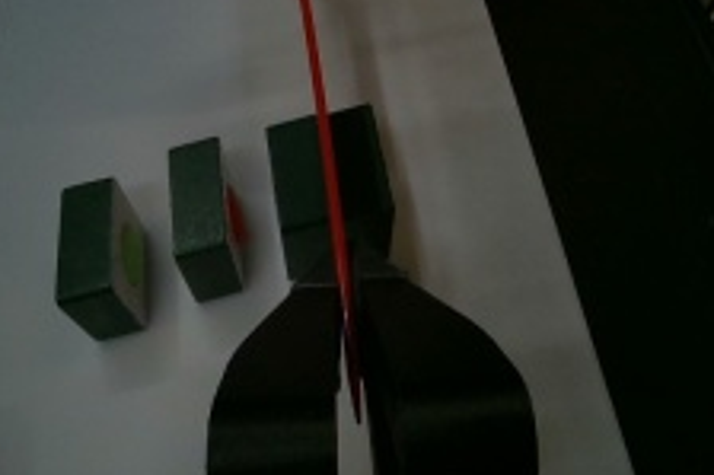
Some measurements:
**Is the width of the large block at (103, 243) under 1.3 centimetres? Write 1 for yes and 0 for no.**
0

**the move from the large block at (103, 243) to the white cutting board at (46, 454) in camera left/right, up/down, forward/back?**
left 2.3 centimetres, down 5.5 centimetres, forward 0.7 centimetres

